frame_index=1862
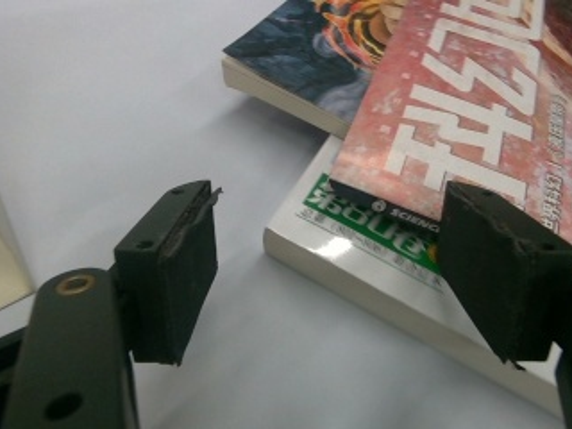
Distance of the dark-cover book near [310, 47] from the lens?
145 millimetres

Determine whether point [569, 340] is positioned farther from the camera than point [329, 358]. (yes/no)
no

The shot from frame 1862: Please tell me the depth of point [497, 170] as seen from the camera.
111 millimetres

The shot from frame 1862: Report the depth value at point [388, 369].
112 millimetres

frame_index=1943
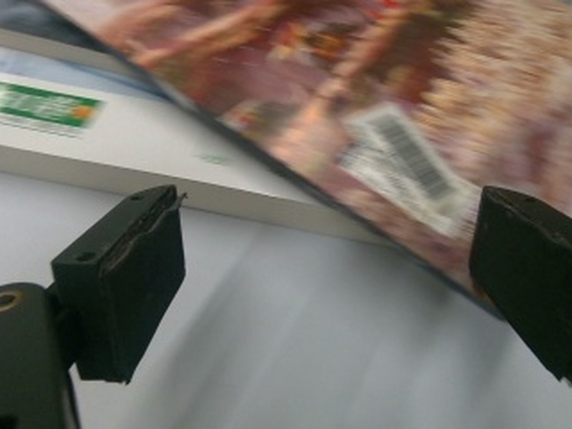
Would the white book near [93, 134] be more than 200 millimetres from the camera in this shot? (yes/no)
no

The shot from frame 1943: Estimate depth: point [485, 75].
139 millimetres

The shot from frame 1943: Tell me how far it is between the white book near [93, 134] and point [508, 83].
149 millimetres

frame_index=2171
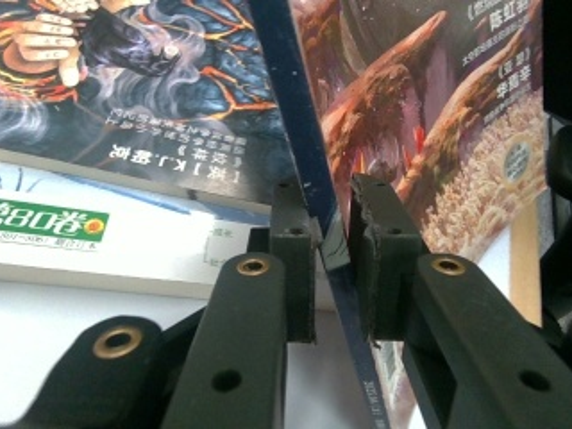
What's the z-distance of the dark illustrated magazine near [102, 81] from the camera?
192 millimetres

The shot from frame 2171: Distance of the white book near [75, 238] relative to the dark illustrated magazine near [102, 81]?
83 millimetres

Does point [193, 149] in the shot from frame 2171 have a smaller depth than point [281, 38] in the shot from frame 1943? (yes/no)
no

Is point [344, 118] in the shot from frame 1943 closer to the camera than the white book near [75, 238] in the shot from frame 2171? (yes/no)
yes

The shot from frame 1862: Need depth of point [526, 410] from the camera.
109 millimetres

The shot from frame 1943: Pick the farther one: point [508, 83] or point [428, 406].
point [508, 83]

